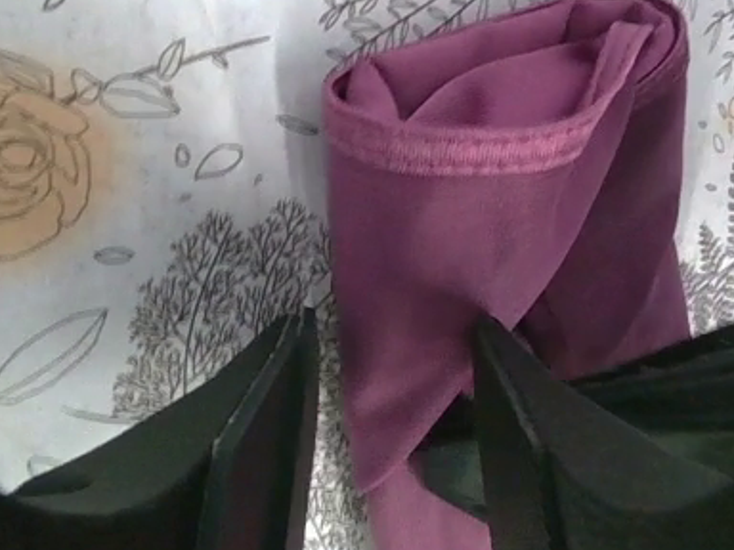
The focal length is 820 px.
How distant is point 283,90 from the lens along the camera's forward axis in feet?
0.445

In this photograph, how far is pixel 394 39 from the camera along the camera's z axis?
0.144 meters

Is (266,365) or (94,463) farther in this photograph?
(266,365)

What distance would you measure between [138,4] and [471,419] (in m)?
0.097

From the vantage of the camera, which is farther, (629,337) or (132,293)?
(629,337)

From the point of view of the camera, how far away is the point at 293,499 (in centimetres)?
13.0

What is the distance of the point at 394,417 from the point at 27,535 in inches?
4.38

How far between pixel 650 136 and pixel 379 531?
0.324 ft

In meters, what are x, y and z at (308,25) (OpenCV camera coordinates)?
(-0.010, -0.041, 0.134)

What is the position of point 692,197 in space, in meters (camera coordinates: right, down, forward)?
(0.086, -0.020, 0.212)

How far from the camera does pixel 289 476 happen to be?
0.124 meters

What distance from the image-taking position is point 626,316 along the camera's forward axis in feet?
0.592

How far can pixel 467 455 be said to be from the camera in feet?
0.518

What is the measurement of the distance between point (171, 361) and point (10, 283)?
31 mm

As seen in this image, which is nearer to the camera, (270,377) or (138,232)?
(270,377)

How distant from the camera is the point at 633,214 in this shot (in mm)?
170

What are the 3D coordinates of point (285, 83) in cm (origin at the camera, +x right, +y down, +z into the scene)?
(-1.3, -3.2, 13.6)

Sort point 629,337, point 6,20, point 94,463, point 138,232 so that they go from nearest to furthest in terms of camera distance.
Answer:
point 94,463 → point 6,20 → point 138,232 → point 629,337

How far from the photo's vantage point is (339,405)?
0.548ft

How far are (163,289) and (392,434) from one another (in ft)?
0.168

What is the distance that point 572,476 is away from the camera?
75 millimetres

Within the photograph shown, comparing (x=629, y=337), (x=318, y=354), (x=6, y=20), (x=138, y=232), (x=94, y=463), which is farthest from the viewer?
(x=629, y=337)

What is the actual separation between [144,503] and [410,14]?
105 millimetres
